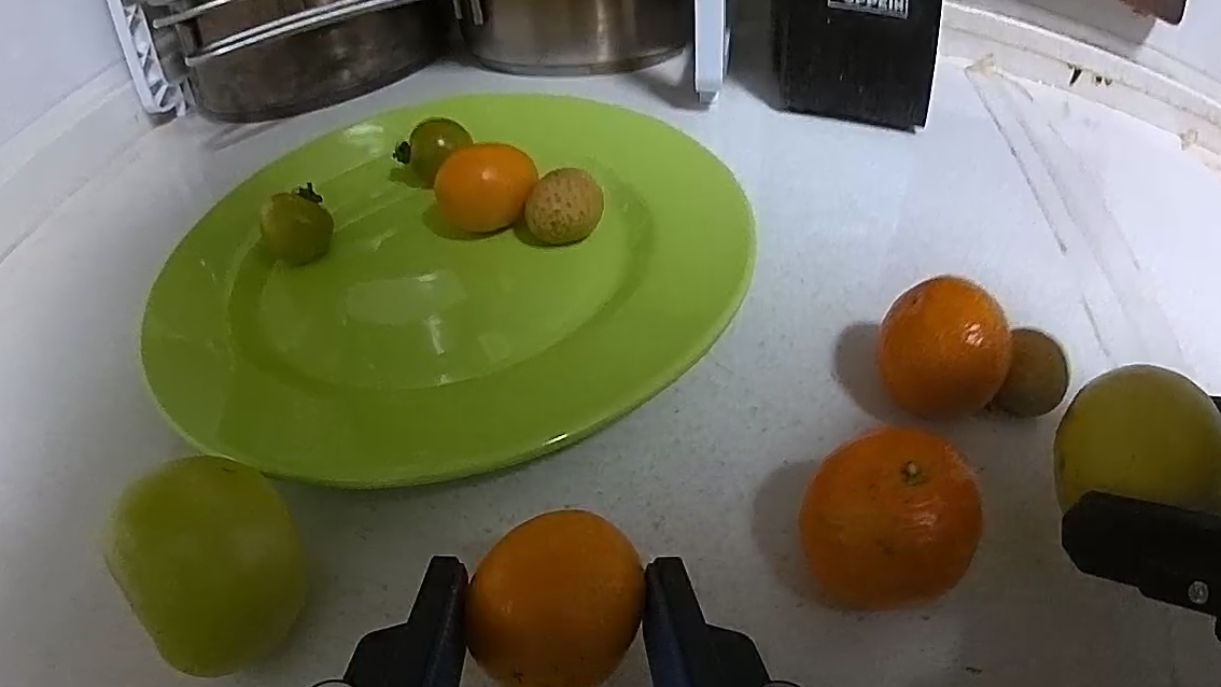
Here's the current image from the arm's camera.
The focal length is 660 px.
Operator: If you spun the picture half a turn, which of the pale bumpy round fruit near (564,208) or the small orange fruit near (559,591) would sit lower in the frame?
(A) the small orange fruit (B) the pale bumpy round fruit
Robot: B
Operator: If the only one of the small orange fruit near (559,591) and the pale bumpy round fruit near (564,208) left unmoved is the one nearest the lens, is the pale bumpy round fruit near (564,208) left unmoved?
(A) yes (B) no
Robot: B
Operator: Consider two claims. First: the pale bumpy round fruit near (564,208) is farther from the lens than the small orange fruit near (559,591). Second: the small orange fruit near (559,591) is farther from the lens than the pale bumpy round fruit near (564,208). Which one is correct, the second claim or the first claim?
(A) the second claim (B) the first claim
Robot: B
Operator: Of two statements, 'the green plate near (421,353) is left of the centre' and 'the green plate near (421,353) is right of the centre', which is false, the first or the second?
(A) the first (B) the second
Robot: B
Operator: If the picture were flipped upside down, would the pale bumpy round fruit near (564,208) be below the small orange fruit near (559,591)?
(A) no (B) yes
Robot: B
